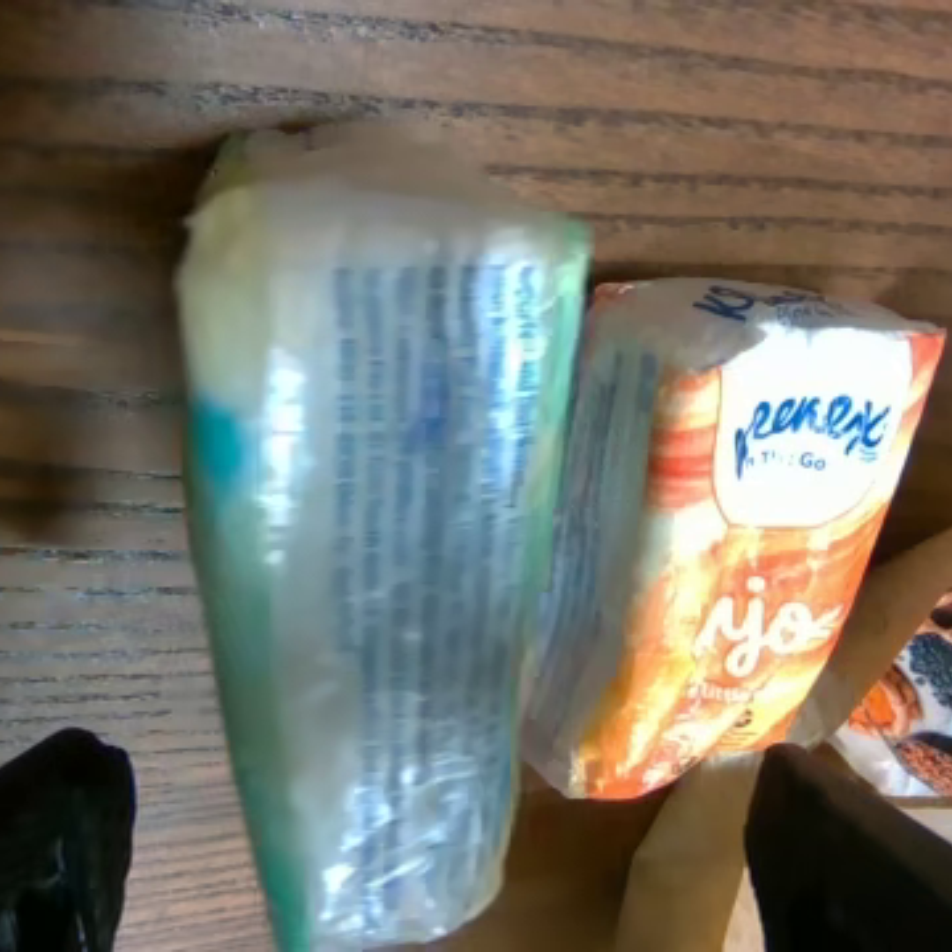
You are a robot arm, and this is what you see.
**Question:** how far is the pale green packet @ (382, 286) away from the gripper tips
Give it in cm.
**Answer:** 5.7 cm.

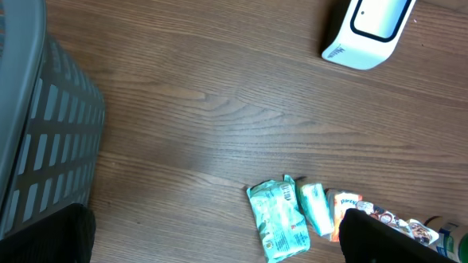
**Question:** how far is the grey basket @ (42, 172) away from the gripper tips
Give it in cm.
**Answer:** 15.6 cm.

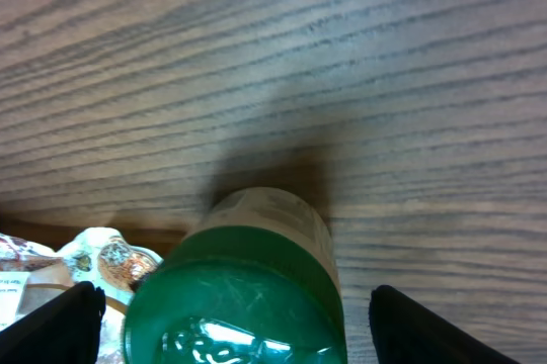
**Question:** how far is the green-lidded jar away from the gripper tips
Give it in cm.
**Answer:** 1.2 cm.

